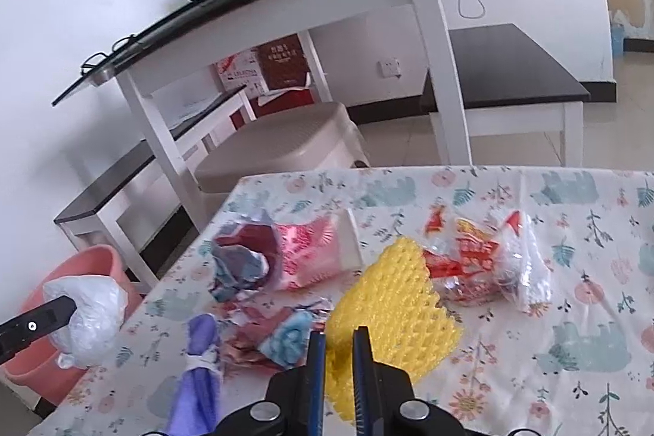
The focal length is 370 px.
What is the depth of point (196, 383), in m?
0.22
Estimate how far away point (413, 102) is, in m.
1.68
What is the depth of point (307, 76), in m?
1.56
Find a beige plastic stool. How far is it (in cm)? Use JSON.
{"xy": [317, 136], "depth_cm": 59.7}
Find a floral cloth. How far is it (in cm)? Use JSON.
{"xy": [614, 370], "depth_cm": 16.1}
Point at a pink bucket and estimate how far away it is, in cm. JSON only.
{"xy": [45, 380], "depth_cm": 27.0}
